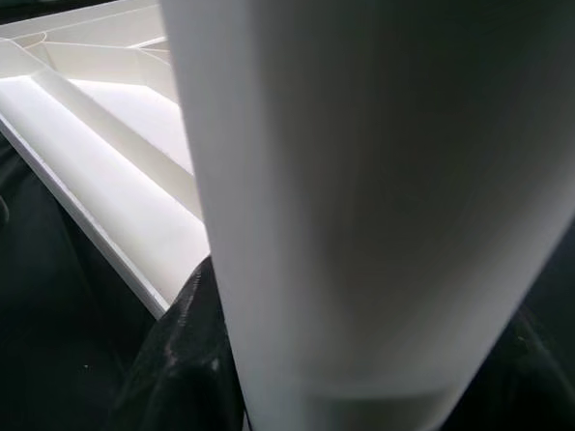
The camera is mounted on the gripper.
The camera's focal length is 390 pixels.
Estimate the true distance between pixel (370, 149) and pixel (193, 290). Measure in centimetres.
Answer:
About 3.9 cm.
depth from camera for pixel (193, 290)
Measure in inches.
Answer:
About 2.6 in.
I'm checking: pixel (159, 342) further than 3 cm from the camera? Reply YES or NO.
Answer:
YES.
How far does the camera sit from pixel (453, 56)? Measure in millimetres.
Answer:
About 40 mm.
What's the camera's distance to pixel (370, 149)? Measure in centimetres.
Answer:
About 4.6 cm.
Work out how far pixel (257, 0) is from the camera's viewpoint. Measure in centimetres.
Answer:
About 4.1 cm.
